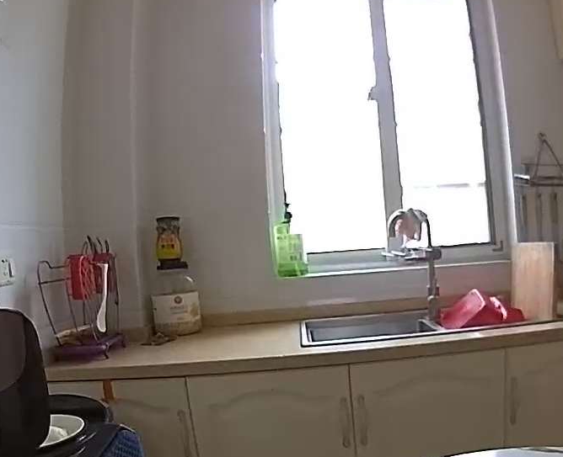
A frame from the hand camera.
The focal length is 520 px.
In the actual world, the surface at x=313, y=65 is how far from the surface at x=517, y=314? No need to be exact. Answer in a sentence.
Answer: I get 1.3 m.
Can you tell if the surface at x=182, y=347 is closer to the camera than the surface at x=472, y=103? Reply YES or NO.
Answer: YES
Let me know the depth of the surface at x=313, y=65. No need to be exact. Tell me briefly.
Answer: About 2.2 m.
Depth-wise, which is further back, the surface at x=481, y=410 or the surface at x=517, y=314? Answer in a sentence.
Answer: That would be the surface at x=517, y=314.
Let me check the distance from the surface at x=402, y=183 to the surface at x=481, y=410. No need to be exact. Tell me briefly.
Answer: Around 1.0 m.
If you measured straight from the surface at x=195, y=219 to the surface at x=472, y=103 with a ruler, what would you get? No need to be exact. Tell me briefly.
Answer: roughly 1.2 m
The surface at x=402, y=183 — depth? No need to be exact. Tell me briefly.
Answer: 2.1 m or so.
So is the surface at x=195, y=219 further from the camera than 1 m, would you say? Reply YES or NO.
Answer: YES
